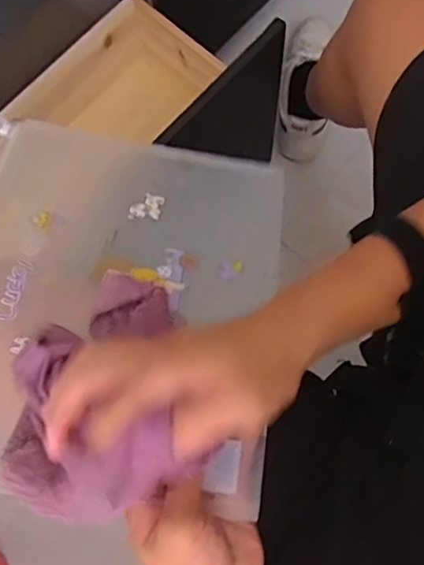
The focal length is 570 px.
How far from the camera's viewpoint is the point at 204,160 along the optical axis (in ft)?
1.761

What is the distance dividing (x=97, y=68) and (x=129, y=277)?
526 mm

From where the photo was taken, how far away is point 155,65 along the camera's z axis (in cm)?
90.9

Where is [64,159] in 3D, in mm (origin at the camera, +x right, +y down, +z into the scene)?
(-128, -105, 543)

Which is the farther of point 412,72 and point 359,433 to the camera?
point 412,72

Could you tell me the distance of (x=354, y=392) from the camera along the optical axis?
41.8cm

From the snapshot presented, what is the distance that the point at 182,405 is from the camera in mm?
304

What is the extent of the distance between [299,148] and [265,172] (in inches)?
18.59

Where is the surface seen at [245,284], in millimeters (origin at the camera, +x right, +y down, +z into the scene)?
(27, 3, 442)

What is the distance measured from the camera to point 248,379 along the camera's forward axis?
313mm

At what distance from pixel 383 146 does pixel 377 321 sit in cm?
26.7

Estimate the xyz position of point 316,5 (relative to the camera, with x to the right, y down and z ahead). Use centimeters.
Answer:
(20.8, -52.5, 116.1)

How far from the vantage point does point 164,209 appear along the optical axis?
49.7 cm

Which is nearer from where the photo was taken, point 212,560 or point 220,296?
point 212,560

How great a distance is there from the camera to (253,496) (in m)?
0.352

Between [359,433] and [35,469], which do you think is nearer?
[35,469]

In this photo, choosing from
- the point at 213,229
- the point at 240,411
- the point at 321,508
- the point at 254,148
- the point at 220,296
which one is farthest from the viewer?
the point at 254,148

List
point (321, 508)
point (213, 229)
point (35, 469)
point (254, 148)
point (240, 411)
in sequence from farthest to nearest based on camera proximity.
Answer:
point (254, 148) > point (213, 229) > point (321, 508) > point (35, 469) > point (240, 411)

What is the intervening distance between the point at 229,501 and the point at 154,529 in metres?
0.053

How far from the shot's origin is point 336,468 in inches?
15.84

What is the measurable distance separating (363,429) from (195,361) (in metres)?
0.165

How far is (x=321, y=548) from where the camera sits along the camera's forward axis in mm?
373

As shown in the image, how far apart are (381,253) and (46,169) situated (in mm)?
319
